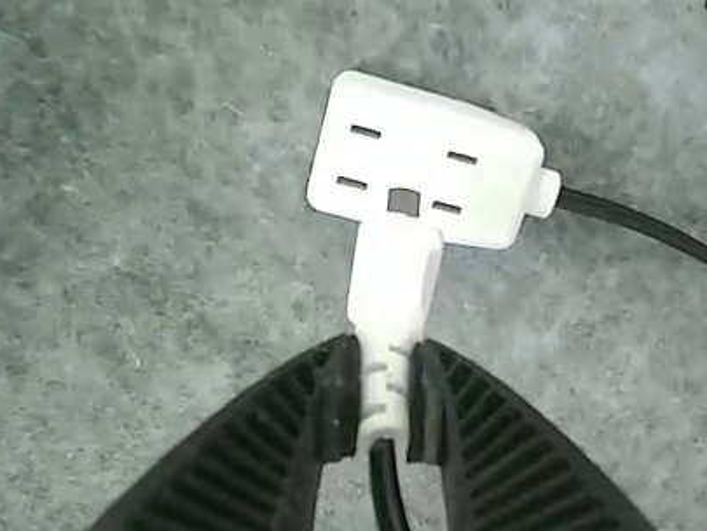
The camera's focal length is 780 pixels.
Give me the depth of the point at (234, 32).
The point at (234, 32) sits about 18.4 centimetres away.
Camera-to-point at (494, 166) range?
About 17.3 centimetres.
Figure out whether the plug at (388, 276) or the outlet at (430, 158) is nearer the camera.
The nearer one is the plug.
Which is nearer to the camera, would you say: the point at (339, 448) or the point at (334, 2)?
The point at (339, 448) is in front.
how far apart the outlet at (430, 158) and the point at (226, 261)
About 6.3 centimetres apart.
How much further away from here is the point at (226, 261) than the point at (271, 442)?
9.7 centimetres.
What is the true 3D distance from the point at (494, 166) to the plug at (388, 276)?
They're about 4.6 centimetres apart.
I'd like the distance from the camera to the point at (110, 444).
22.9 centimetres.
